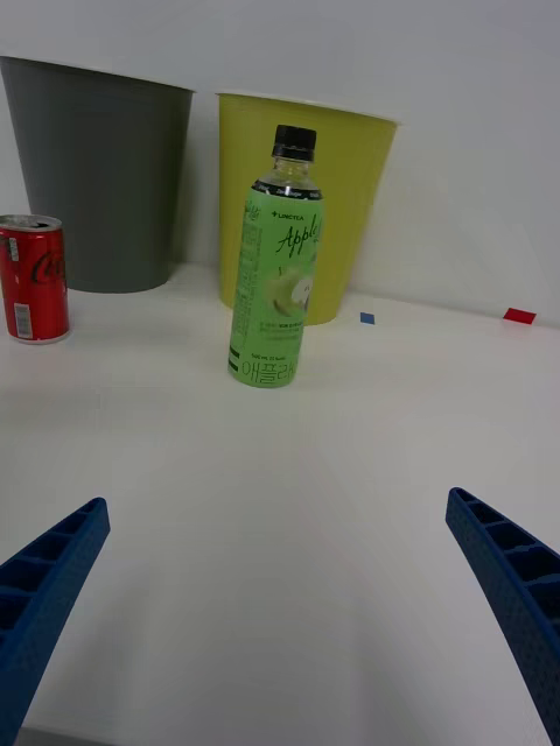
By true physical size, the smaller of the black cap at (298,143) and the green bottle is the black cap.
the location of the gray bin at (111,167) relative to the green bottle at (282,218), in camera left/right, up/down, forward/back: 181 mm left, 106 mm up and 148 mm forward
Compared with the gray bin at (111,167), the black cap at (298,143) sits to the right in the photo.
Pushing the black cap at (298,143) to the gray bin at (111,167) moves it, in depth from the camera, farther
